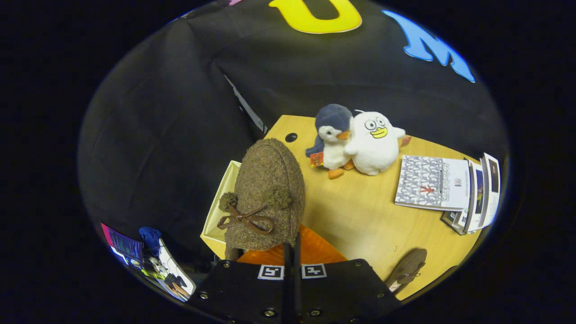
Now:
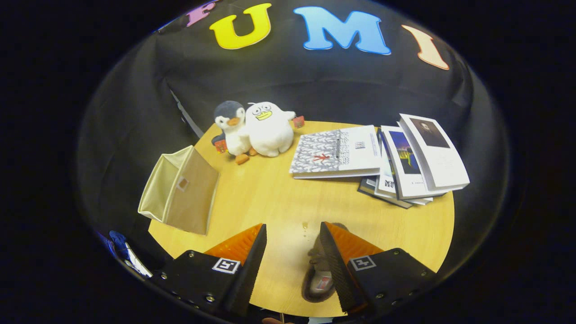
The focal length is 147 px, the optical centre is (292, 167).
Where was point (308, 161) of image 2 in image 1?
[415, 191]
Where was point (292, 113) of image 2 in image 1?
[402, 131]
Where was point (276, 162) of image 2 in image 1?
[375, 182]
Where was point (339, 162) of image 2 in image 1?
[442, 198]
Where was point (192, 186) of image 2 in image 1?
hidden
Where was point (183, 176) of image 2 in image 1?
hidden
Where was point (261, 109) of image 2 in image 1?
[376, 123]
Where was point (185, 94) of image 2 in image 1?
[242, 80]
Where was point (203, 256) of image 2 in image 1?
on the gripper
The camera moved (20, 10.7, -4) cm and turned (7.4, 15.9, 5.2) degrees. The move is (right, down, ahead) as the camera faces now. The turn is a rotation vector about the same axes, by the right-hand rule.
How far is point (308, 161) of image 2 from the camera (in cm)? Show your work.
In image 1: (415, 191)
Lens distortion: too large to triangulate
Estimated depth ≈ 39.8 cm
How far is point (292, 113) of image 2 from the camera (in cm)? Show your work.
In image 1: (402, 131)
Lens distortion: too large to triangulate
Estimated depth ≈ 45.9 cm
